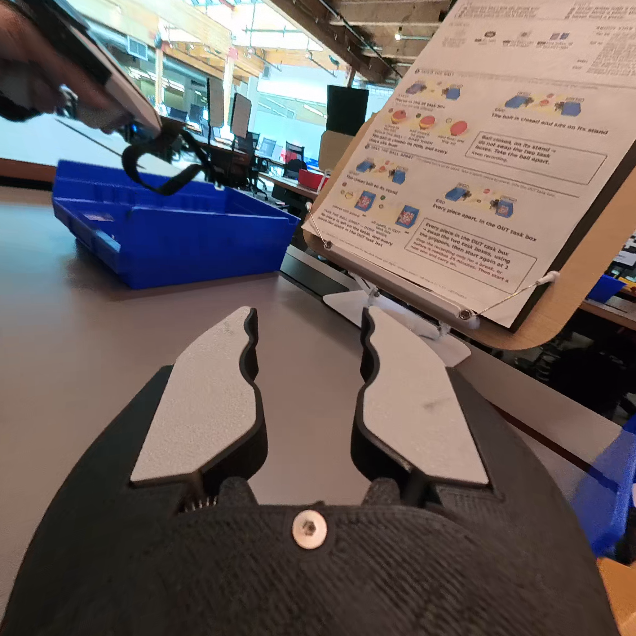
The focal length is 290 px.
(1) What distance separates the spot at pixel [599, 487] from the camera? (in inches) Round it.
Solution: 8 inches
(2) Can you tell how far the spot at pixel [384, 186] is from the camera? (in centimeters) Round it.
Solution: 39 centimeters
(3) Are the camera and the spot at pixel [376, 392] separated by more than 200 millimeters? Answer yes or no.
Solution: No
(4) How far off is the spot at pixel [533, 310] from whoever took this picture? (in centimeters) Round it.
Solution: 30 centimeters
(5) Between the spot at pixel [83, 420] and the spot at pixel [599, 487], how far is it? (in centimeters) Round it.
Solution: 35 centimeters
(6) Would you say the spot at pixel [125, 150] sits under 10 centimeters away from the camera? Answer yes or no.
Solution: No
